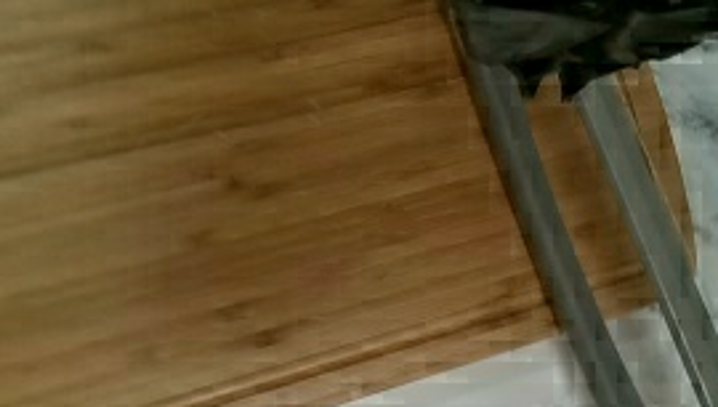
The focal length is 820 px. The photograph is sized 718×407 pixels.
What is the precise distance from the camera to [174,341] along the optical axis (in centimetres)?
35.6

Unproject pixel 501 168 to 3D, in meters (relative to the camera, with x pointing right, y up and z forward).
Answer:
(0.069, 0.017, 0.394)

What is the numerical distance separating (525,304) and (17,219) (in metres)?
0.228

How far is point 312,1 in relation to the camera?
16.11 inches

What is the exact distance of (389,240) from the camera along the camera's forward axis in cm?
37.9

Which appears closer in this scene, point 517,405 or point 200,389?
point 200,389

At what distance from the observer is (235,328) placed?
1.182 ft

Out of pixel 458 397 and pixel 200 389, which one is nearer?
pixel 200 389

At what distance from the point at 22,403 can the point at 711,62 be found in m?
0.382

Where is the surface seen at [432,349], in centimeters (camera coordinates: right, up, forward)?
(3.3, -6.6, 36.7)

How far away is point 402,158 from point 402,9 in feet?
0.258

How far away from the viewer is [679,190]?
40.2cm

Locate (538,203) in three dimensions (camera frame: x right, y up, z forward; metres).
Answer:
(0.083, 0.000, 0.376)

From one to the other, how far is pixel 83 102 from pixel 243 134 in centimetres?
7.2

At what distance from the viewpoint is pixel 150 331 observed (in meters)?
0.356

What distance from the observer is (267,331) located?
36.2 cm

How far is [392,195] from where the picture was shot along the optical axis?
0.385 meters

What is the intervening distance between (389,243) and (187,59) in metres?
0.129

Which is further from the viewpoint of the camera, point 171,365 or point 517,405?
point 517,405

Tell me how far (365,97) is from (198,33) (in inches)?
3.34

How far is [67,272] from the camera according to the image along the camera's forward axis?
1.178ft
